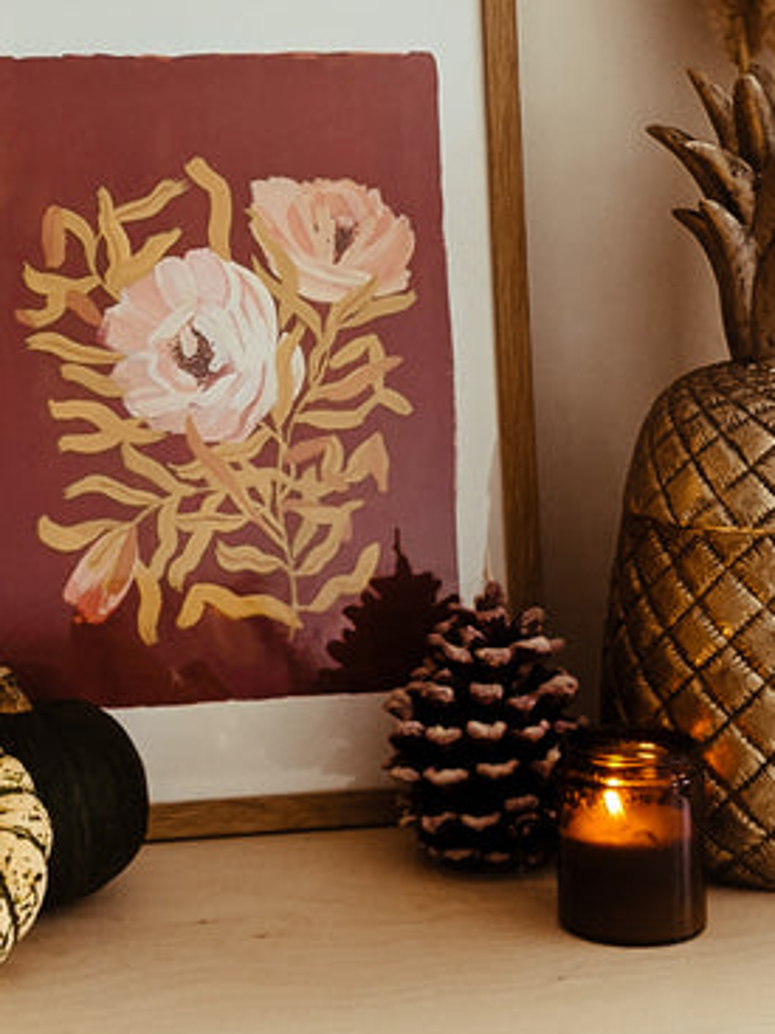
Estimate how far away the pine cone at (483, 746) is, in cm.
116.7
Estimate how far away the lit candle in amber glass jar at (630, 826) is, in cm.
106.7
